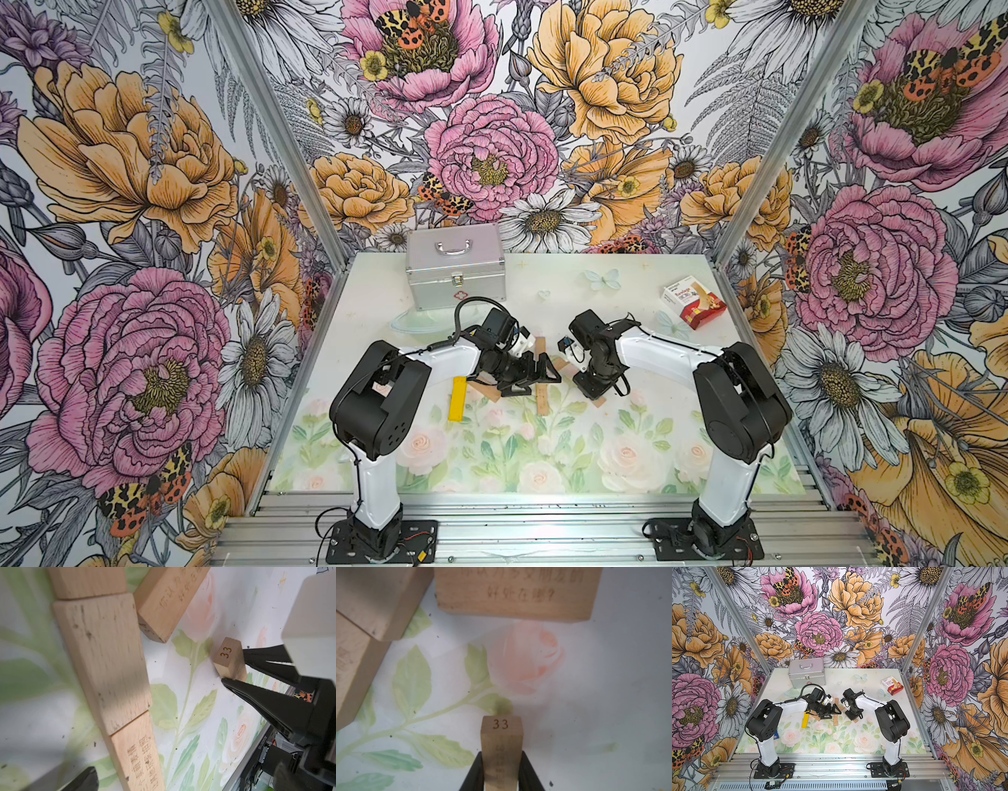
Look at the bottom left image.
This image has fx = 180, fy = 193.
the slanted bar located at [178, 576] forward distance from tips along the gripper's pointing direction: 48 millimetres
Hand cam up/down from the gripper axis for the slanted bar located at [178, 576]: up
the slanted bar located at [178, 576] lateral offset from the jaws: left 5 millimetres
